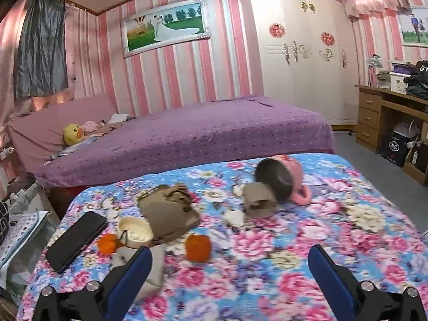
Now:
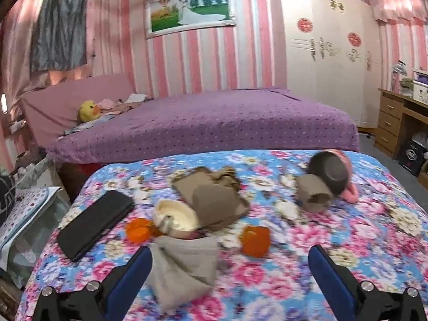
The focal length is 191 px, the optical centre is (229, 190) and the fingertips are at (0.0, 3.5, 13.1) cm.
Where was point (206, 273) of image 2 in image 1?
[154, 277]
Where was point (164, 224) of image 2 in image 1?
[123, 237]
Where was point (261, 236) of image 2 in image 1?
[202, 244]
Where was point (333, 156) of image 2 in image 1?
[277, 162]
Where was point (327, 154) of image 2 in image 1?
[271, 161]
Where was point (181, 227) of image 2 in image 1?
[140, 239]
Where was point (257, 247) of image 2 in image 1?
[198, 253]
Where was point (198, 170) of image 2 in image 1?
[159, 188]
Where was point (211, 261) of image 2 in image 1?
[159, 267]
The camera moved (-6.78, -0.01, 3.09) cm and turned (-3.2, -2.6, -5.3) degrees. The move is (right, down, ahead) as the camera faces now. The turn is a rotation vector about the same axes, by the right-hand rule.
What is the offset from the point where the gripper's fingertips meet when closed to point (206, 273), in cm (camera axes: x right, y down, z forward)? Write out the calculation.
Same point in image 1: (154, 277)
Lens distortion: too large to triangulate
Depth ≈ 18.3 cm
Right of the camera ≈ -2.3 cm
Down from the camera ≈ 8.6 cm
From the fingertips = (right, down, depth) - fingertips = (-2.3, 8.6, 18.3) - (0.0, 3.5, 13.1) = (-2.3, 5.1, 5.2) cm
Is that point where the fingertips would close? no
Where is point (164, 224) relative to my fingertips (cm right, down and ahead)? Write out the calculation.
Same point in image 1: (123, 237)
Lens distortion: too large to triangulate
Depth ≈ 21.7 cm
Right of the camera ≈ -7.7 cm
Down from the camera ≈ 4.0 cm
From the fingertips = (right, down, depth) - fingertips = (-7.7, 4.0, 21.7) - (0.0, 3.5, 13.1) = (-7.7, 0.5, 8.6) cm
Is that point where the fingertips would close? no
